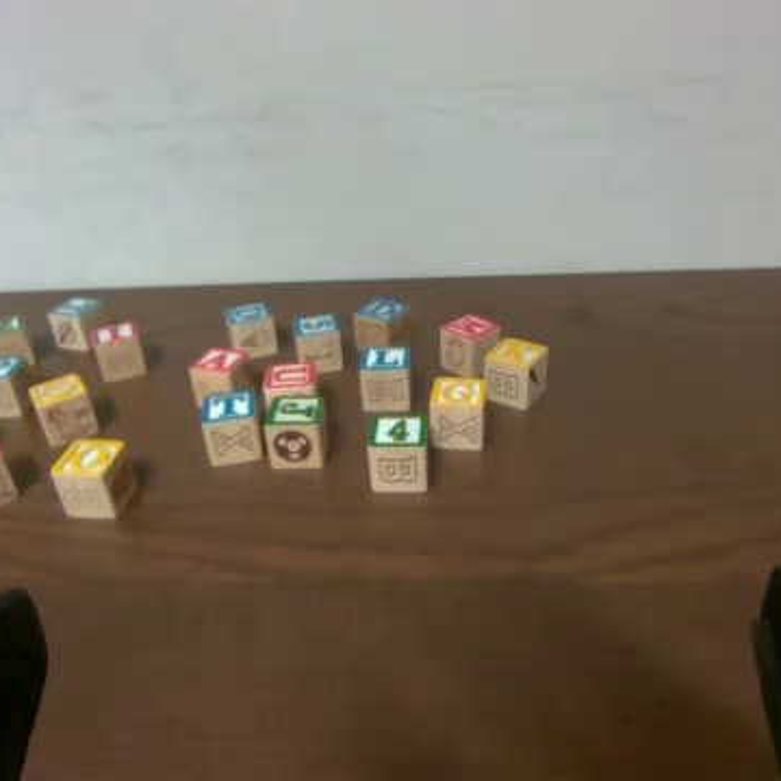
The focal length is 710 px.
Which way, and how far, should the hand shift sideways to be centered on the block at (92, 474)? Best guess: 150 millimeters left.
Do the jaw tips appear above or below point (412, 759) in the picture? In the picture, the jaw tips are above point (412, 759).
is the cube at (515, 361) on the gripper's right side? Yes.
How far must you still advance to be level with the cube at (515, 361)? The cube at (515, 361) is 323 millimeters ahead.
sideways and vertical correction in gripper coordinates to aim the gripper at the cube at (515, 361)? Move the gripper 76 millimeters right and 92 millimeters down.
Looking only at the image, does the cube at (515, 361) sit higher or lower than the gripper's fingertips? In the image, the cube at (515, 361) appears higher than the gripper's fingertips.
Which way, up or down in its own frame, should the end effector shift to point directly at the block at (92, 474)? Move down.
